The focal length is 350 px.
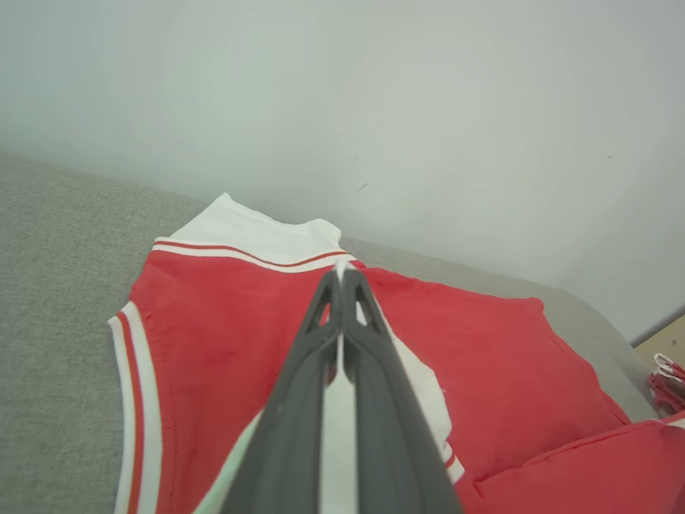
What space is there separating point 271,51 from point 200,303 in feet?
0.944

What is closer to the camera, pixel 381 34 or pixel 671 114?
pixel 381 34

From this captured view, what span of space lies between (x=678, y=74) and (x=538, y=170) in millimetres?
226

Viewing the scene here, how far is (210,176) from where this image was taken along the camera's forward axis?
0.428 metres

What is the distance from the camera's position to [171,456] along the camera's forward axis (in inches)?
5.47

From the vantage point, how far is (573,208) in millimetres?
620

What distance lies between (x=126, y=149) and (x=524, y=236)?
63.7cm

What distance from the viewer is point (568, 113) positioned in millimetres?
493

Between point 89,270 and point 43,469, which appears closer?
point 43,469

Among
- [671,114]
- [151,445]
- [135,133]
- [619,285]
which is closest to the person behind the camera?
[151,445]

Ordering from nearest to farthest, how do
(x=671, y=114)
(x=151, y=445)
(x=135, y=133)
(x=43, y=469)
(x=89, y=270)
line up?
1. (x=43, y=469)
2. (x=151, y=445)
3. (x=89, y=270)
4. (x=135, y=133)
5. (x=671, y=114)

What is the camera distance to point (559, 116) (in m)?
0.493

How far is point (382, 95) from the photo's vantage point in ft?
1.368

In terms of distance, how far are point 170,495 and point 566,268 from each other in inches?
32.21

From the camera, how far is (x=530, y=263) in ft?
2.277

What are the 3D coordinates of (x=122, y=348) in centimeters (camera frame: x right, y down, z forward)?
(-10.8, 4.5, 16.4)

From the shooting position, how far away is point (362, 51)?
38.2 cm

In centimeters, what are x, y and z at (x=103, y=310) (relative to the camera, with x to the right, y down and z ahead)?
(-12.5, 2.8, 17.5)

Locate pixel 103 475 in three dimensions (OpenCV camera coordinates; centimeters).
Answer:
(-9.2, 8.4, 12.4)

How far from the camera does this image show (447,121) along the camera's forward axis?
45.8cm

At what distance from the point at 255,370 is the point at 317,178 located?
12.83 inches

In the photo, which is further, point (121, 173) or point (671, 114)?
point (671, 114)

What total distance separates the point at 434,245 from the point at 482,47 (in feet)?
0.964
